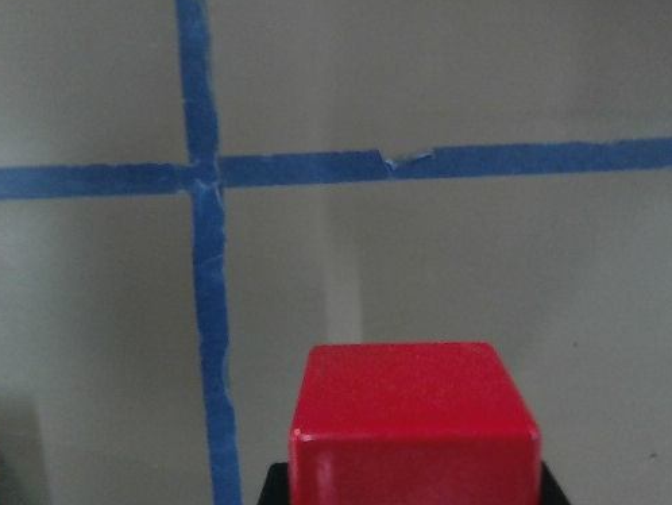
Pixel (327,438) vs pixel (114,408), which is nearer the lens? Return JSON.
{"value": "pixel (327,438)"}
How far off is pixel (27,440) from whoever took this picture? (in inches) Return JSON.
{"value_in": 7.9}
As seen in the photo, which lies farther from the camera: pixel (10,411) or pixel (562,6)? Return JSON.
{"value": "pixel (10,411)"}
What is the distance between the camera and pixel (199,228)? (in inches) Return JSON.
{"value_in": 7.3}
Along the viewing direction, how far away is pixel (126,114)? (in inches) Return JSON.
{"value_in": 7.0}
